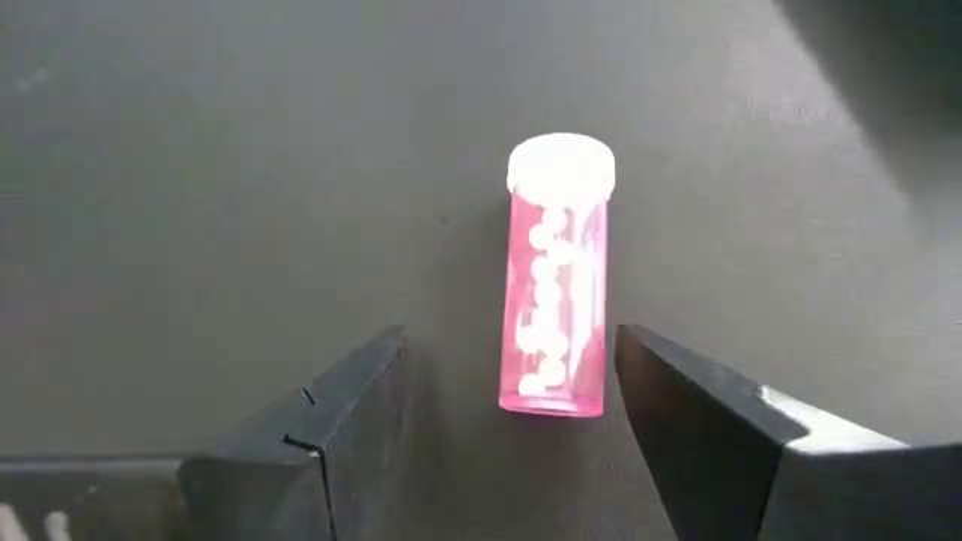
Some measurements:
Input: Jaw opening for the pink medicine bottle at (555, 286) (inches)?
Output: approximately 1 in
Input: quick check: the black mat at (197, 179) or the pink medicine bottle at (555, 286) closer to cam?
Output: the pink medicine bottle
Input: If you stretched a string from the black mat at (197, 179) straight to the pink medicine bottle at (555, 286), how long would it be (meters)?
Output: approximately 0.11 m
